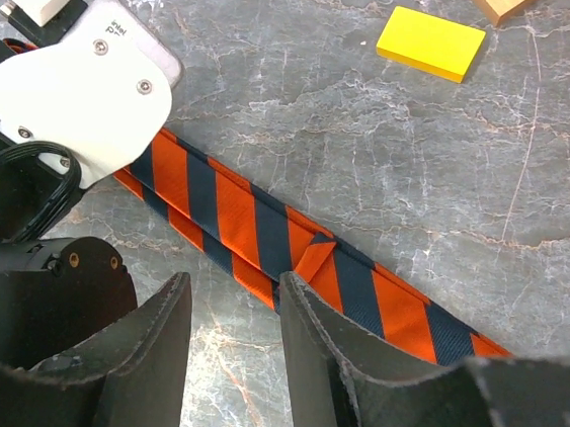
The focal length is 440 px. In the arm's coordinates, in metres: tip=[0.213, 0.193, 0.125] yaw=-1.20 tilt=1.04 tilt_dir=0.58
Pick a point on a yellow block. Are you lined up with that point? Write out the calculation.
Yellow block: pixel (425, 41)
Spot straight below the gripper: (303, 281)
Gap right in the image: about 0.072 m
Gap up in the image: about 0.128 m
Image right, in the arm's axes = (cos(yaw), sin(yaw)) = (cos(-1.20), sin(-1.20)) = (0.362, -0.932)
Image up, in the arm's axes = (-sin(yaw), cos(yaw)) = (0.932, 0.362)
Move = gap right * image right + gap up * image up = 0.072 * (0.362, -0.932) + 0.128 * (0.932, 0.362) = (0.145, -0.021) m
New position = tip + move = (0.213, 0.193) + (0.145, -0.021) = (0.358, 0.172) m
Length of the move = sqrt(0.145^2 + (-0.021)^2) = 0.147 m
Lined up (within 0.02 m)? 0.147 >= 0.02, so no
